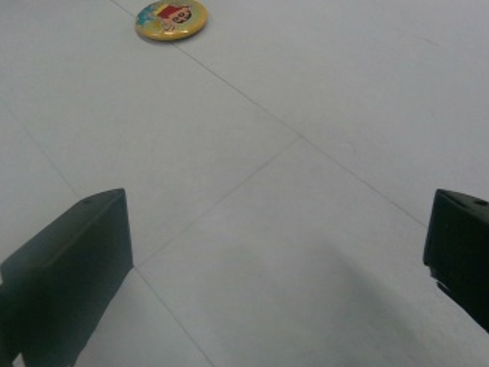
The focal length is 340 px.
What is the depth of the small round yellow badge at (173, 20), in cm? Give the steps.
True span ≈ 4.2 cm
Opposite edges: (136, 20), (206, 20)
Span in pixels = 206 - 136 = 70 px
Distance from the camera = focal length * true span / span in pixels = 340 * 4.2 / 70 = 20.4 cm
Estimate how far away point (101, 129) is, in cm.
16.2
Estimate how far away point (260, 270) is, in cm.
12.4
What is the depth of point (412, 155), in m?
0.152
